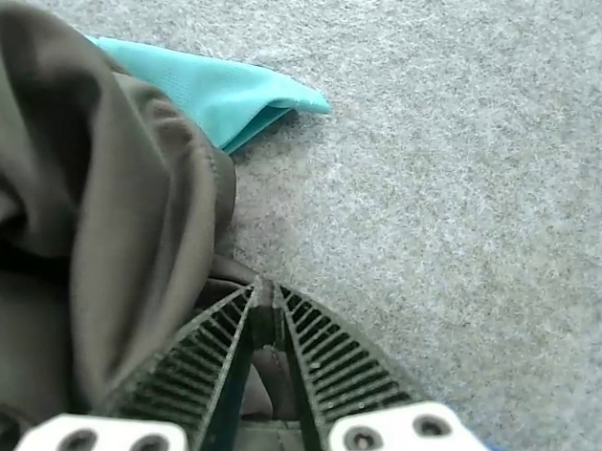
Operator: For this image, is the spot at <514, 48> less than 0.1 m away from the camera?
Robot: No.
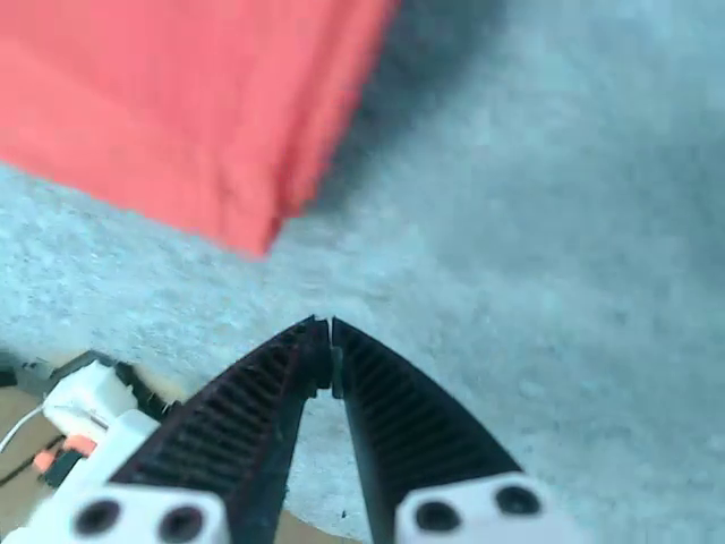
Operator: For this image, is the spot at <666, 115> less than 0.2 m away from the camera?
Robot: Yes.
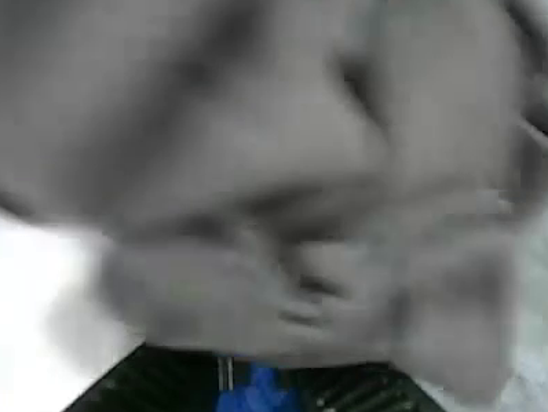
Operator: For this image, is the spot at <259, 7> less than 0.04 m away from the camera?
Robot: No.
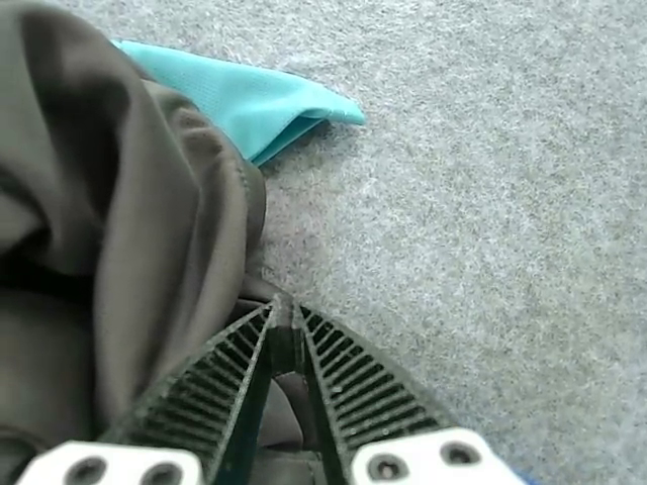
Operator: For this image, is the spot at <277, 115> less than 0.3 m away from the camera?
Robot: Yes.
